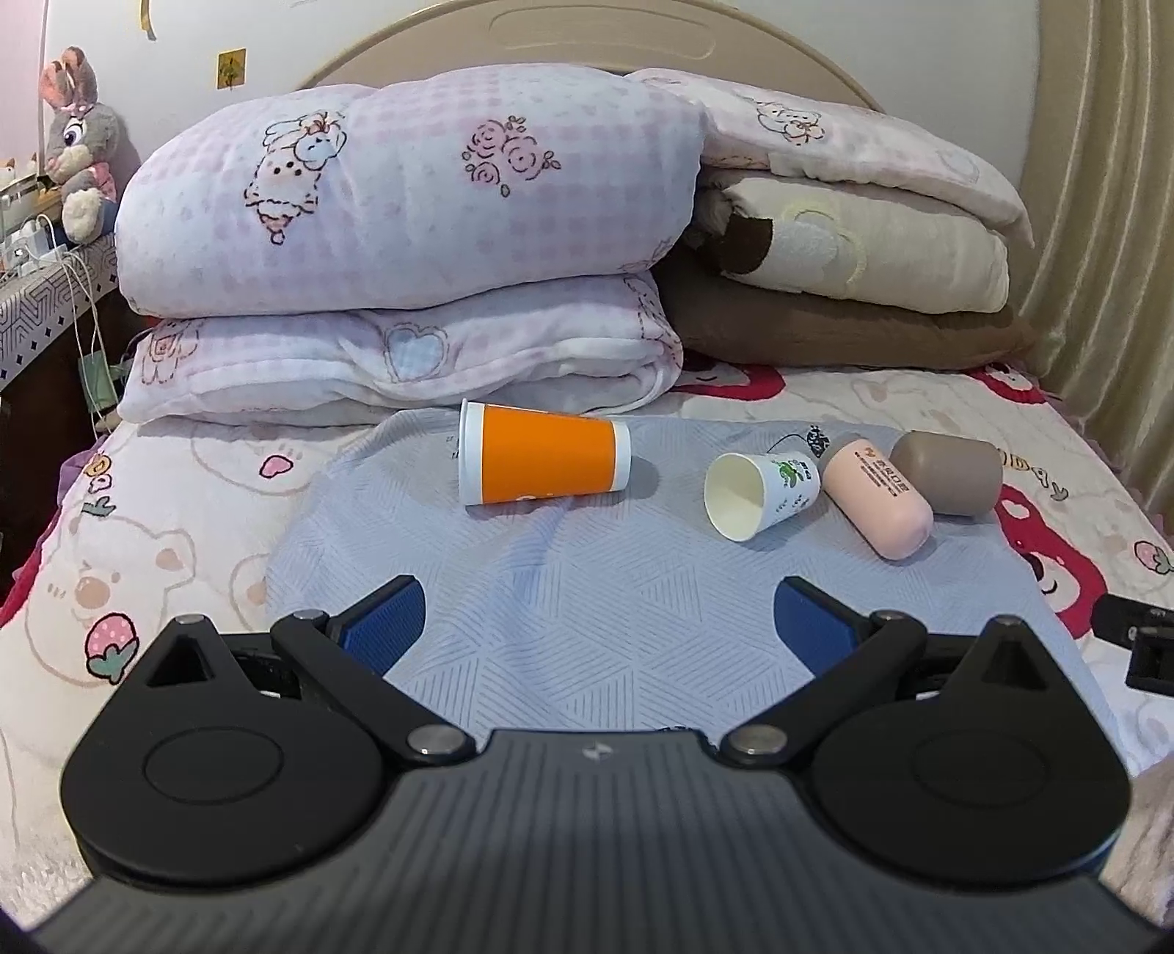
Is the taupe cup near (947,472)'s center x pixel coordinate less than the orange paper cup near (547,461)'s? No.
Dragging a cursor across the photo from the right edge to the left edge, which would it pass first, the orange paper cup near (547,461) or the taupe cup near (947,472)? The taupe cup.
